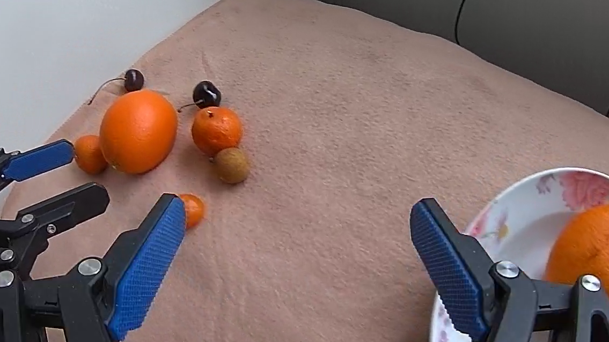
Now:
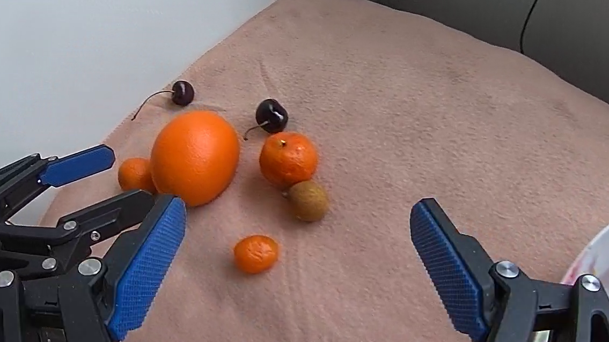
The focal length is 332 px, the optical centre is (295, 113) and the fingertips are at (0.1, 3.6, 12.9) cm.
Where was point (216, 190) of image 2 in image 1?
[155, 159]
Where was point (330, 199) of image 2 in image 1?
[252, 165]
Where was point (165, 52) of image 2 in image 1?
[119, 43]
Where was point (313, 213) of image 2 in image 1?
[234, 174]
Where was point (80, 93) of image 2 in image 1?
[43, 80]
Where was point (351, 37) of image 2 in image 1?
[284, 28]
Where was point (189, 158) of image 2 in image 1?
[133, 131]
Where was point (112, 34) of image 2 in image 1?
[73, 26]
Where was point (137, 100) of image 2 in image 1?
[92, 86]
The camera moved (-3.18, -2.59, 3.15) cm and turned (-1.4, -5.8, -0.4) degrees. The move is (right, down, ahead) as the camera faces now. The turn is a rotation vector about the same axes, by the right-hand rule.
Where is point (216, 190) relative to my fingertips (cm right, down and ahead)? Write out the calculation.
In image 1: (155, 159)
Lens distortion: small
With the camera's turn undone = (155, 159) rotated by (1.4, 5.8, 0.4) degrees = (193, 148)
Disparity in y = 148 - 190 = -42 px
Pixels from centre = 148 - 113 = 35 px
Depth = (focal length * move down - pixels from centre * move ahead) / disparity = (332 * (-2.59) - 35 * 3.15) / (-42) = (-859.88 - 110.25) / (-42) = -970.13 / (-42) = 23.1 cm
Right of the camera ~ -5.7 cm
Down from the camera ~ 5.6 cm
Offset = (right, down, depth) - fingertips = (-5.7, 5.6, 23.1) - (0.1, 3.6, 12.9) = (-5.8, 2.0, 10.2) cm
Between the fingers? no
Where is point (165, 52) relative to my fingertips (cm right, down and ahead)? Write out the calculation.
In image 1: (119, 43)
Lens distortion: too large to triangulate
Estimated depth ~ 32.8 cm
Right of the camera ~ -13.8 cm
Down from the camera ~ -6.5 cm
Offset = (right, down, depth) - fingertips = (-13.8, -6.5, 32.8) - (0.1, 3.6, 12.9) = (-13.9, -10.1, 19.9) cm
Between the fingers? no
